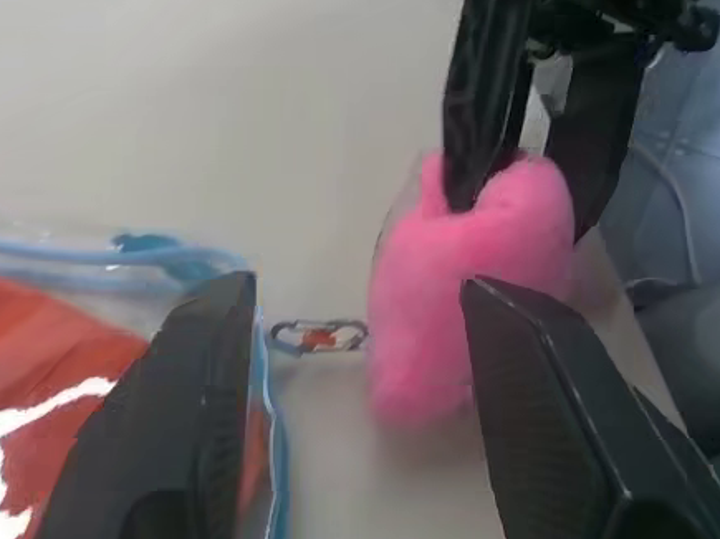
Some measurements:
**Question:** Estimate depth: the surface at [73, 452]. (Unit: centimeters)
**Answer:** 6.2 centimetres.

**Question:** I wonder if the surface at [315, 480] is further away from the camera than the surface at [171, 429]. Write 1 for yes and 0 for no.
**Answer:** 1

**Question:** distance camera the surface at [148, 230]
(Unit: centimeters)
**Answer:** 27.0 centimetres.

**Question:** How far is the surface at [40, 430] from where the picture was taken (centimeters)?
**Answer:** 20.0 centimetres.

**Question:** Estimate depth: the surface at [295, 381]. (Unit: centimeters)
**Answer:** 22.9 centimetres.

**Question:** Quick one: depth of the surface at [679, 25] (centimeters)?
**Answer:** 20.5 centimetres.

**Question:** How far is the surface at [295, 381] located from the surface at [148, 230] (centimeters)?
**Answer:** 9.6 centimetres.

